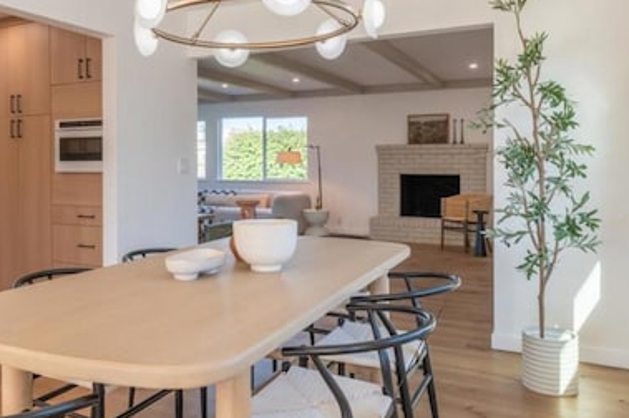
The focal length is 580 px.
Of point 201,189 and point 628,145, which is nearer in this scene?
point 628,145

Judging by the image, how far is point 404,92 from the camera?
9.16 metres

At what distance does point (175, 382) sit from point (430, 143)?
27.3 ft

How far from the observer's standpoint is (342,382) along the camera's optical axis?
188 centimetres

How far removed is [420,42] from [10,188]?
411 cm

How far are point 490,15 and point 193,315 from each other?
114 inches

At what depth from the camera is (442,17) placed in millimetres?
3657

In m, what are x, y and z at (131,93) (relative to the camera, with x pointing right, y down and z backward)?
(-1.26, -0.79, -3.81)

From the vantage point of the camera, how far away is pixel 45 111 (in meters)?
4.07

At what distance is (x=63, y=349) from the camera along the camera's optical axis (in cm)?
115

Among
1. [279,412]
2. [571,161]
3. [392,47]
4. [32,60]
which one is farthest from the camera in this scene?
[392,47]

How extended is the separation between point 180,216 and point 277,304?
9.75ft

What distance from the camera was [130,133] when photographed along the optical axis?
3.81 meters

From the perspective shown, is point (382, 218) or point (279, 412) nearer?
point (279, 412)

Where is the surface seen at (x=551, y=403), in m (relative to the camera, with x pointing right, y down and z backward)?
(1.10, 0.91, -2.95)

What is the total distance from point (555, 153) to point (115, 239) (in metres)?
2.69

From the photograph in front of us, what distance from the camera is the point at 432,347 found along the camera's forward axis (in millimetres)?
3726

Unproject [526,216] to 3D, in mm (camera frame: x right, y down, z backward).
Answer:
(1087, 30, -3162)

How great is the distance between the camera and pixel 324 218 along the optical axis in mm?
8802

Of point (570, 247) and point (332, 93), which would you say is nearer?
point (570, 247)

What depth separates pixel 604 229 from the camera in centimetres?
347

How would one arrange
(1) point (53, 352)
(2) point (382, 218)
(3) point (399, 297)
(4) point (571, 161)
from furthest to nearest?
(2) point (382, 218)
(4) point (571, 161)
(3) point (399, 297)
(1) point (53, 352)

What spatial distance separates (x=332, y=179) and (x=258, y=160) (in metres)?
1.52
